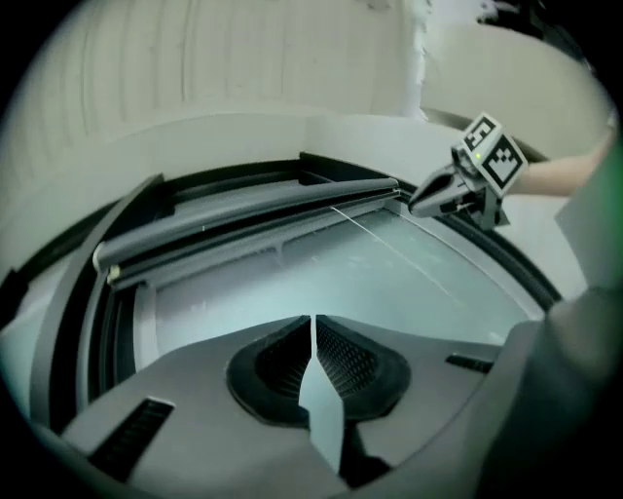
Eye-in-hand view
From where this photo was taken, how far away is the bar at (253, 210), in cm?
About 23.9 cm
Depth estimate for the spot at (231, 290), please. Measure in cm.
About 22.2 cm
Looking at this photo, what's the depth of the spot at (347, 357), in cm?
About 7.2 cm
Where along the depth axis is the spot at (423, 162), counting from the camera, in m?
About 0.436 m
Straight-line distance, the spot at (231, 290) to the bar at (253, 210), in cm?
About 14.3 cm
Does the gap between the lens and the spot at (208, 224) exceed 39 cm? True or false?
False
